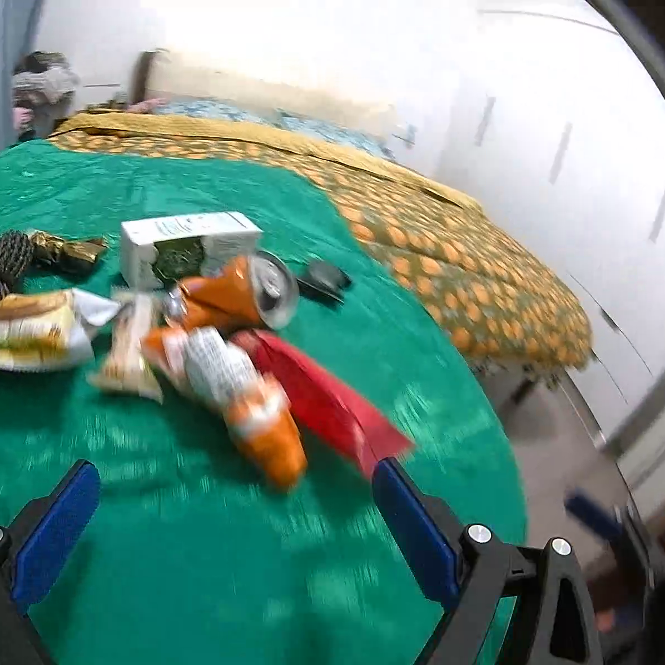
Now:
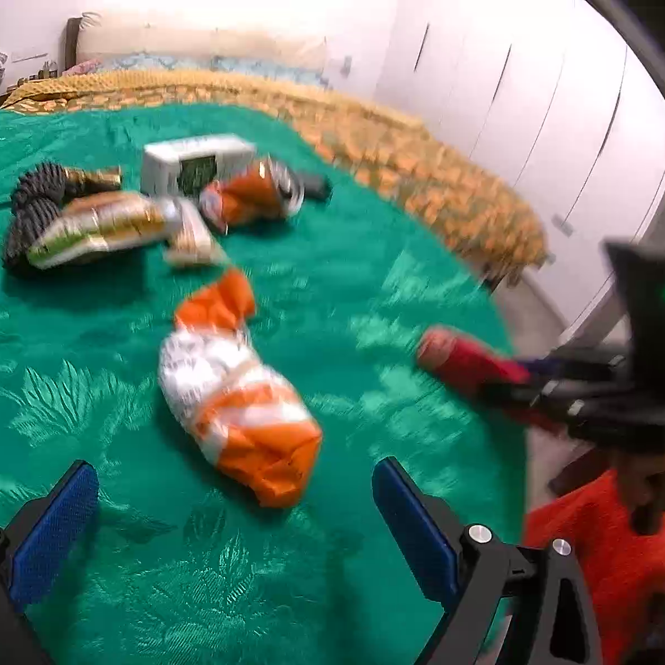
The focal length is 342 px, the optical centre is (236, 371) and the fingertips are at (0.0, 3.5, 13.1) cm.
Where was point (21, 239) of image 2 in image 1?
out of view
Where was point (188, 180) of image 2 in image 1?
[166, 267]
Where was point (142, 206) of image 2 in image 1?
[50, 326]
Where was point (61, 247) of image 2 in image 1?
out of view
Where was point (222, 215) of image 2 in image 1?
[185, 323]
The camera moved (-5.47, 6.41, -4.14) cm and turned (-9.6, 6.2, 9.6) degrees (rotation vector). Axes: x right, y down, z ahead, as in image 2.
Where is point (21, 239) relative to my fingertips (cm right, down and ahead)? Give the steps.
In image 1: out of view, so can't triangulate
Depth ~ 17.3 cm
Right of the camera ~ -13.6 cm
Down from the camera ~ -8.4 cm
Offset = (right, down, depth) - fingertips = (-13.6, -8.4, 17.3) - (0.0, 3.5, 13.1) = (-13.6, -11.9, 4.2) cm
If I closed now, would that point be between the fingertips? no
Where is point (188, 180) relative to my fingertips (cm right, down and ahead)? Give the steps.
In image 1: (166, 267)
Lens distortion: large, but it has little effect on this depth
Corrected for the turn = (166, 267) rotated by (9.6, -6.2, -9.6) degrees = (97, 214)
Shift in x = 97 - 188 = -91 px
Pixels from centre = 97 - 236 = -139 px
Depth = (focal length * move right - pixels from centre * move ahead) / shift = (342 * (-5.47) - (-139) * (-4.14)) / (-91) = (-1870.74 - 575.46) / (-91) = -2446.2 / (-91) = 26.9 cm
Right of the camera ~ -4.3 cm
Down from the camera ~ -17.2 cm
Offset = (right, down, depth) - fingertips = (-4.3, -17.2, 26.9) - (0.0, 3.5, 13.1) = (-4.3, -20.7, 13.8) cm
If I closed now, would that point be between the fingertips? no
